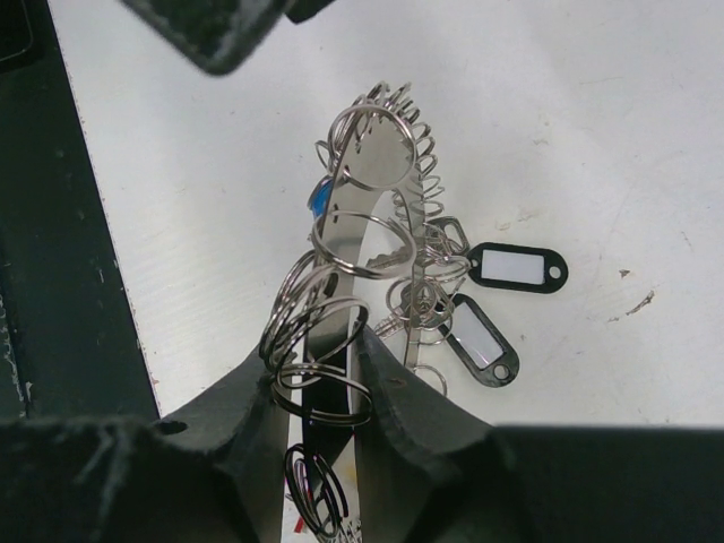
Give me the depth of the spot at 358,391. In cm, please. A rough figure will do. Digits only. 12
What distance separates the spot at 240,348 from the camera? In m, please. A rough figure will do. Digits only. 0.23
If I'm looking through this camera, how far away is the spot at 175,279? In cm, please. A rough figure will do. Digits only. 24
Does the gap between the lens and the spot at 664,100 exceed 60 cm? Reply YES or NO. NO
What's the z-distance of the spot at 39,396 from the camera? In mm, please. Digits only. 224
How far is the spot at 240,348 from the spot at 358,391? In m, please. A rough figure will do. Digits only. 0.13
